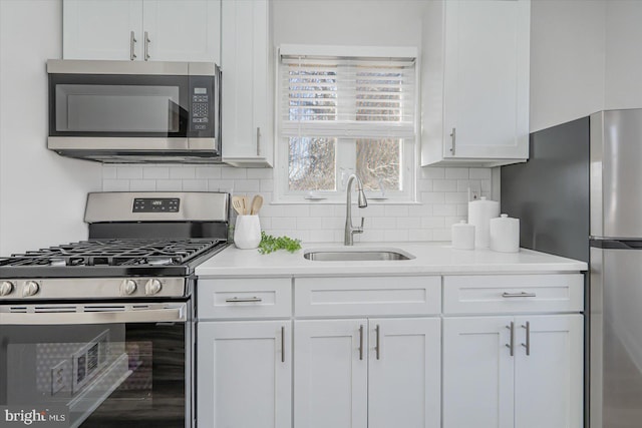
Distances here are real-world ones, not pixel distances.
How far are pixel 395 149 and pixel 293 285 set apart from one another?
1.27 m

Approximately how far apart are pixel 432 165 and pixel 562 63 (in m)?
1.07

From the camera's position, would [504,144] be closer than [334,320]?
No

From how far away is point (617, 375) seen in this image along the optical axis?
4.88 feet

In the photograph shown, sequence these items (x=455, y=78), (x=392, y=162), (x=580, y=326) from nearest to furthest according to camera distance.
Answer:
(x=580, y=326) < (x=455, y=78) < (x=392, y=162)

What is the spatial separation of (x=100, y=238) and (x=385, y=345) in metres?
1.70

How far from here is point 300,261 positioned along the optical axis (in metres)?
1.62

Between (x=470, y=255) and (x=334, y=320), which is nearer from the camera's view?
(x=334, y=320)

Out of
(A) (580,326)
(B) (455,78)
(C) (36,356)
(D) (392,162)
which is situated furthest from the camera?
(D) (392,162)

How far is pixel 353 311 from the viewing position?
1.51m

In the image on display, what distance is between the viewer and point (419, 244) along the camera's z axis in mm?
2197

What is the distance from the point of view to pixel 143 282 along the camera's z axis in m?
1.31

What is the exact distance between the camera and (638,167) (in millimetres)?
1438

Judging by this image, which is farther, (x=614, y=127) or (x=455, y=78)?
(x=455, y=78)

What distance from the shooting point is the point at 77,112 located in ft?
5.65

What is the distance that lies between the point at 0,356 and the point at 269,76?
1668 millimetres

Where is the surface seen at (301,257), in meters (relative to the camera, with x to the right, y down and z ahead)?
(-0.10, 0.22, 1.76)

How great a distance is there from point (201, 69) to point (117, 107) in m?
0.46

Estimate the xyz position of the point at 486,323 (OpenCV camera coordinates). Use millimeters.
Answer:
(728, 482, 1546)

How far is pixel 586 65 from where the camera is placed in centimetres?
224

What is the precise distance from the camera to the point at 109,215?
6.67 feet

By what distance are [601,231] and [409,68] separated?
1411 mm

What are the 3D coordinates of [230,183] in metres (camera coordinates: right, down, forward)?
(-0.57, -0.19, 2.19)
